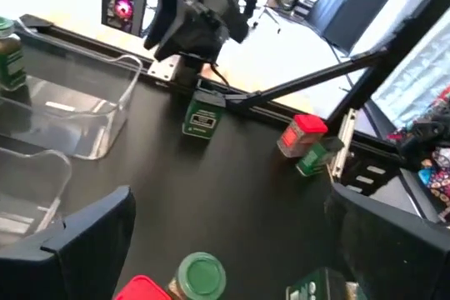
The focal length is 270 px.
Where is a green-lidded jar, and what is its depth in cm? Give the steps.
Location: (197, 283)
Endpoints: (174, 276), (225, 276)
Apparent span = 225 - 174 = 51 px
Actual span ~ 4.5 cm
Distance from the camera = focal length * actual span / apparent span = 270 * 4.5 / 51 = 23.8 cm
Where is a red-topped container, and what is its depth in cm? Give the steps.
Location: (306, 130)
Endpoints: (282, 152), (318, 116)
Apparent span = sqrt((318 - 282)**2 + (152 - 116)**2) = 51 px
Actual span ~ 10.1 cm
Distance from the camera = focal length * actual span / apparent span = 270 * 10.1 / 51 = 53.5 cm
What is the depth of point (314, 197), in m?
0.512
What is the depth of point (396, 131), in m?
2.466
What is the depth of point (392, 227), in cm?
7.2
